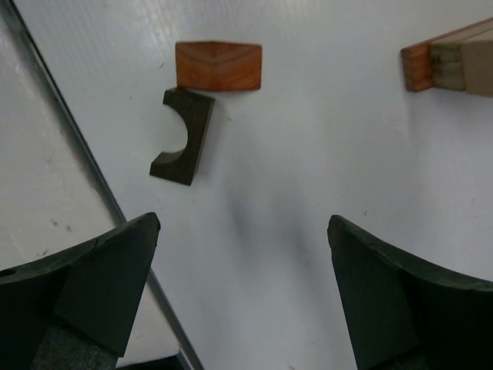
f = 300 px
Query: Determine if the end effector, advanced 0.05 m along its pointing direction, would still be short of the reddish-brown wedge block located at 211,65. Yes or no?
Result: Yes
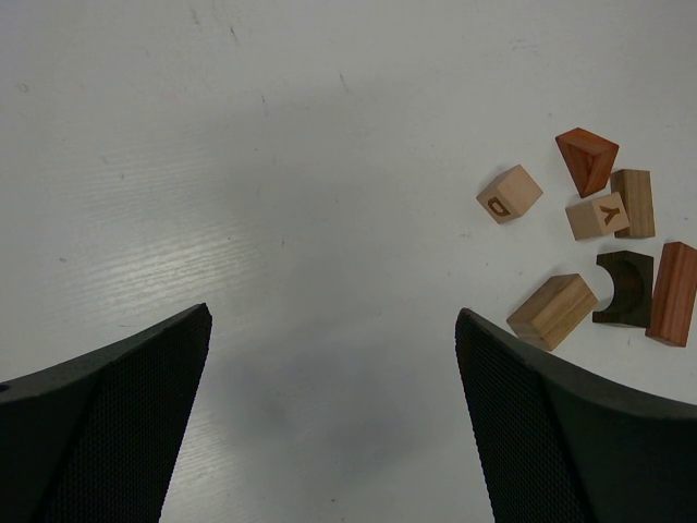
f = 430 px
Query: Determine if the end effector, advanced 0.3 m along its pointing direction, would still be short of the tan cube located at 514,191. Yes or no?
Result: No
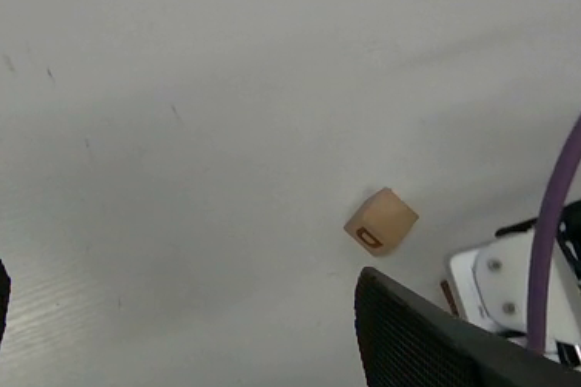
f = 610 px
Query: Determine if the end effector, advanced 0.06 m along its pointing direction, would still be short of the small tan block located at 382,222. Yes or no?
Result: Yes
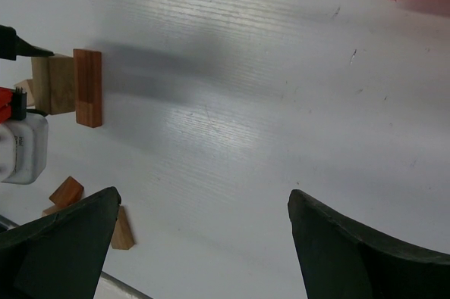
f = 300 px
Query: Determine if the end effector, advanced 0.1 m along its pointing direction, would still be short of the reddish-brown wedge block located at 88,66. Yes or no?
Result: Yes
